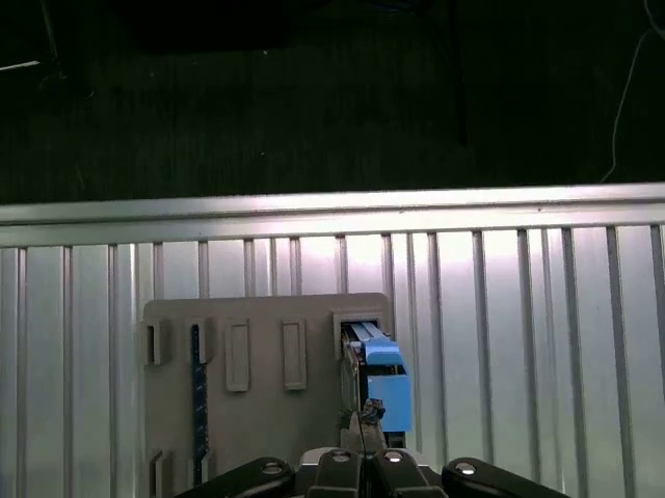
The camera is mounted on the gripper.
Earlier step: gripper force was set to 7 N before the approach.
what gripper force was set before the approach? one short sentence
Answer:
The gripper force was set to 7 N.
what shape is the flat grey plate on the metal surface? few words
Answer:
rectangular with rounded corners
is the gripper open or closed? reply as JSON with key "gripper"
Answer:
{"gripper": "closed"}
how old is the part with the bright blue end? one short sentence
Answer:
I can't tell its age from the photo.
If I drew a straight line from the narrow strip at (198, 403) to the slatted metal table at (521, 342), how long would it be? Tell me briefly.
Answer:
Best guess: 273 mm.
